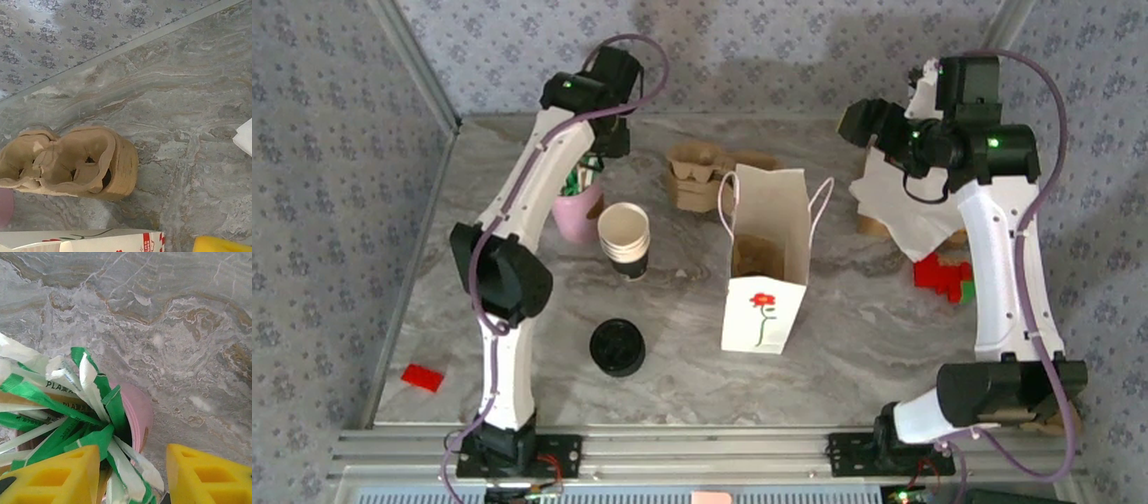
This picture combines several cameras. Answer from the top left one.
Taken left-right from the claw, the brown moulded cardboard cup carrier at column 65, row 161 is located 1.6 inches left.
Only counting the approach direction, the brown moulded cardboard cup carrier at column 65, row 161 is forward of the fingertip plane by 10.7 inches.
